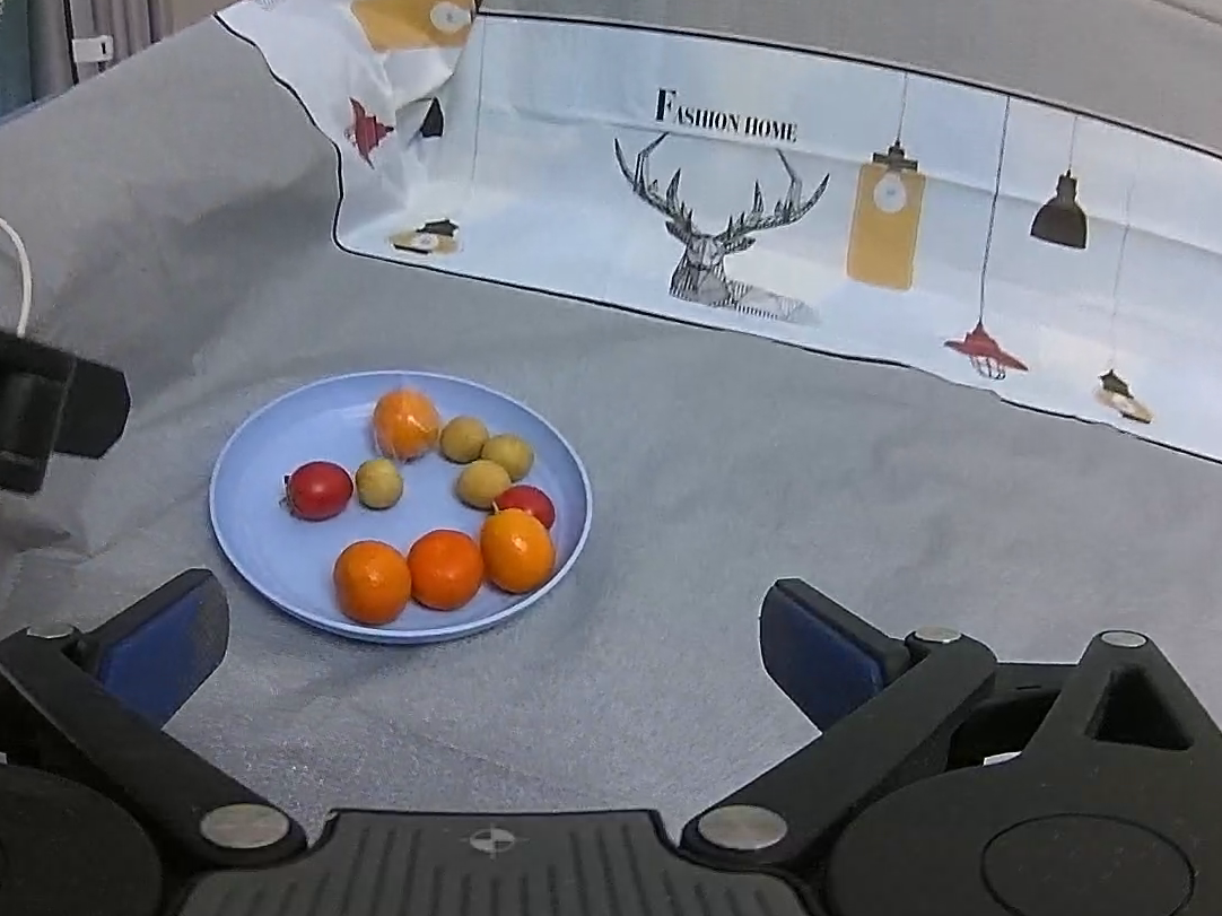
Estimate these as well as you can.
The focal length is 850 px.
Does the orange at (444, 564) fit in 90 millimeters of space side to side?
Yes.
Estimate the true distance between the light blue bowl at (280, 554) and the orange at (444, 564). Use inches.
3.4 inches.
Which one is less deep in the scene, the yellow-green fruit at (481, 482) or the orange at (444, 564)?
The orange.
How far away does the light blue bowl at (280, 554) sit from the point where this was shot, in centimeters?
40.6 centimeters.
